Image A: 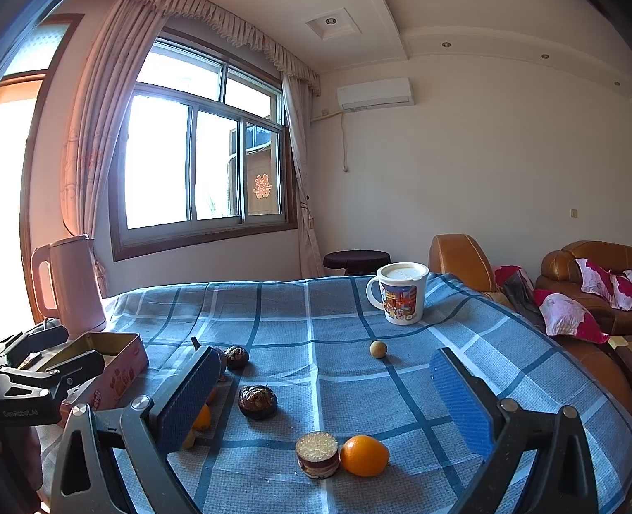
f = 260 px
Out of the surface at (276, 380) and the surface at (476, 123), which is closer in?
surface at (276, 380)
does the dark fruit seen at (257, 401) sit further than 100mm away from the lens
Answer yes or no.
Yes
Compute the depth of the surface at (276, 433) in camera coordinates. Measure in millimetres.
203
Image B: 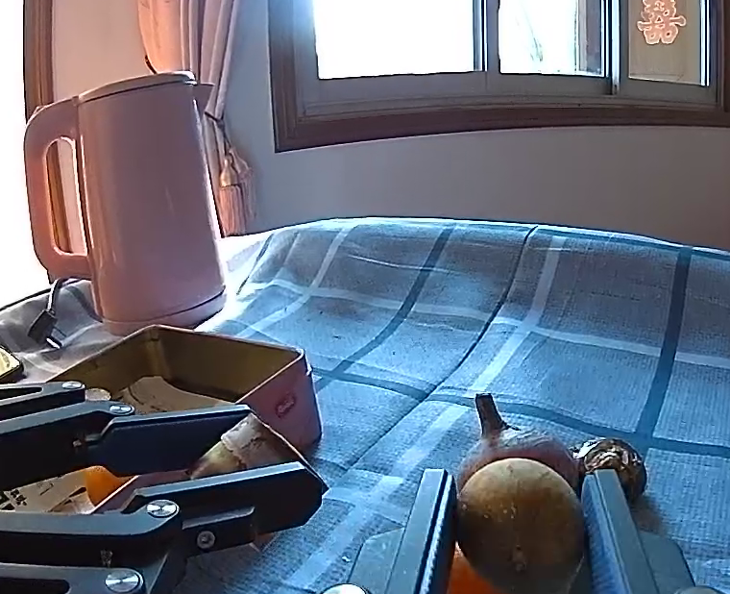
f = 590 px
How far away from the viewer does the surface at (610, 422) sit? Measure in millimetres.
300
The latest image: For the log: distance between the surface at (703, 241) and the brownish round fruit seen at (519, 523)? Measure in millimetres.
2300
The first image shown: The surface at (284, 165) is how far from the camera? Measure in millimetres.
2443
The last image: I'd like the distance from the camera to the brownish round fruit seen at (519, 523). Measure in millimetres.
101
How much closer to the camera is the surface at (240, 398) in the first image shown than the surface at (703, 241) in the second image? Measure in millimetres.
1771
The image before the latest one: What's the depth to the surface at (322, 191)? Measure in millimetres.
2757
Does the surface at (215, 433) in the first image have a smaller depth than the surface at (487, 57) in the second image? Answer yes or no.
Yes
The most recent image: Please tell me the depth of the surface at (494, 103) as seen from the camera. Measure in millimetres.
1522
